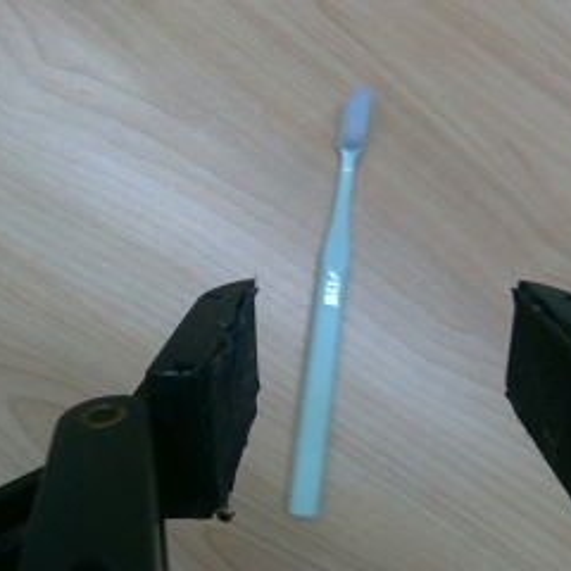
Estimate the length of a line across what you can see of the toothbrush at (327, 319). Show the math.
True size ≈ 18.7 cm
Edge pixels: (303, 514), (357, 89)
Size in pixels = √((357 - 303)² + (514 - 89)²) = 428 px
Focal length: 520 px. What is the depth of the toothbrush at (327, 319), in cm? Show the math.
Distance from the camera = focal length · true size / size in pixels = 520 · 18.7 / 428 = 22.7 cm
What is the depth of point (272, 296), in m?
0.22
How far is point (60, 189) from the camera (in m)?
0.21
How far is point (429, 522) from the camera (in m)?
0.22
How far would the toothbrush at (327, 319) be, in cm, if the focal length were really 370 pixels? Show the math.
Distance from the camera = focal length · true size / size in pixels = 370 · 18.7 / 428 = 16.2 cm
